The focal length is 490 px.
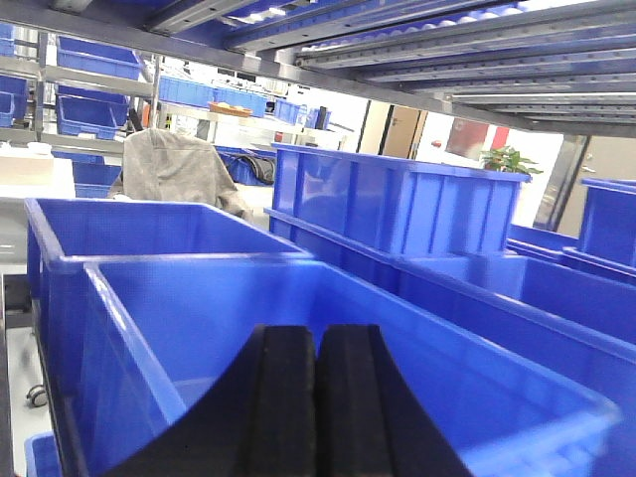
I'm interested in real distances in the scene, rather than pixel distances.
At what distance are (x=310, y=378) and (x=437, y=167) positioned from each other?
74.5cm

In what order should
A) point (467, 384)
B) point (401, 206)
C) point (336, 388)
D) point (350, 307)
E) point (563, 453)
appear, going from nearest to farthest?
point (336, 388)
point (563, 453)
point (467, 384)
point (350, 307)
point (401, 206)

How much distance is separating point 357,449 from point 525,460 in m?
0.251

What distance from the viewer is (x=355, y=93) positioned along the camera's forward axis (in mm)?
1125

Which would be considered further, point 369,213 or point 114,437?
point 369,213

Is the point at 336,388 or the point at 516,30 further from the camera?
the point at 516,30

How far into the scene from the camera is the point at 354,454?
77mm

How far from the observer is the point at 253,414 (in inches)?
3.37

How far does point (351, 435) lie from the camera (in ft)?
0.266

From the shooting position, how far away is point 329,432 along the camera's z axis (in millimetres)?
83

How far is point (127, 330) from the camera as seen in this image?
0.359 metres

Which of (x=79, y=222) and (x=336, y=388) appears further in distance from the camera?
(x=79, y=222)

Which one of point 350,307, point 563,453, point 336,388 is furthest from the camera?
point 350,307

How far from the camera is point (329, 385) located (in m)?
0.096

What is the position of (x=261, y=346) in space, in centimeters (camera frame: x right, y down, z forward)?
(-1.0, 2.8, 10.5)

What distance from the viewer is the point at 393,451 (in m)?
0.076

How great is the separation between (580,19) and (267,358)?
60.0 cm

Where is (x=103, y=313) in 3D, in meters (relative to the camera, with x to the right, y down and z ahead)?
(-0.173, 0.082, 0.417)

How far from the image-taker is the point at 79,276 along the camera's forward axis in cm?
52.1

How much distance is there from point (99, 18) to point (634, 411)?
0.897 meters

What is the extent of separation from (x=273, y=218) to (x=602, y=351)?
739 mm

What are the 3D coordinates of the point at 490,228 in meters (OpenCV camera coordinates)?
(0.335, 0.021, 0.904)

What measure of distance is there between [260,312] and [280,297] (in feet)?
0.108
